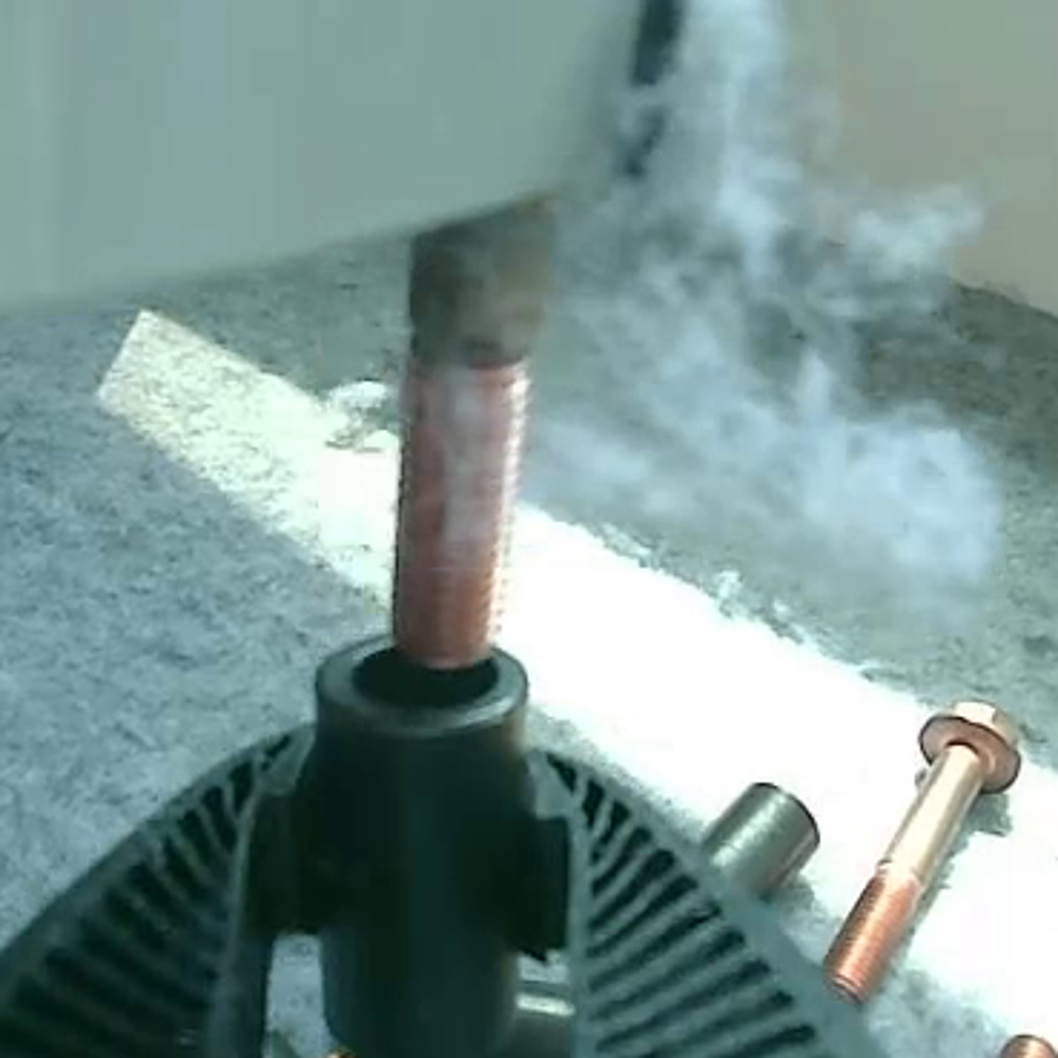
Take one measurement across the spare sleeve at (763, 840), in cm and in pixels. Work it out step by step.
Real span ≈ 1.5 cm
Edge pixels: (729, 807), (792, 869)
Span in the image = √((792 − 729)² + (869 − 807)²) = 88 px
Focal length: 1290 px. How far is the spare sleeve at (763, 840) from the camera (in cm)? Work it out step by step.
Depth = focal length × real span ÷ span in the image = 1290 × 1.5 ÷ 88 = 22.0 cm
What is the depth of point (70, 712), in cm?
27.1
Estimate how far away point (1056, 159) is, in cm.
42.0
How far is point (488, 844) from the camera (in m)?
0.11
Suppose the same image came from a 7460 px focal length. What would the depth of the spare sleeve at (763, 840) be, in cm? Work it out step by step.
Depth = focal length × real span ÷ span in the image = 7460 × 1.5 ÷ 88 = 127.2 cm
